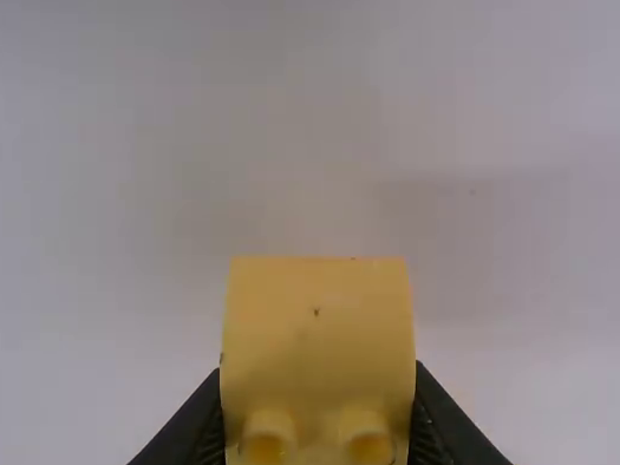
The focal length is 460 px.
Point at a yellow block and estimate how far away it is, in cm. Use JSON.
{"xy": [319, 357], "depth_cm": 7.7}
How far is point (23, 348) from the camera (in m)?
0.13
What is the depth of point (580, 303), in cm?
14.3
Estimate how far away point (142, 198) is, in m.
0.12
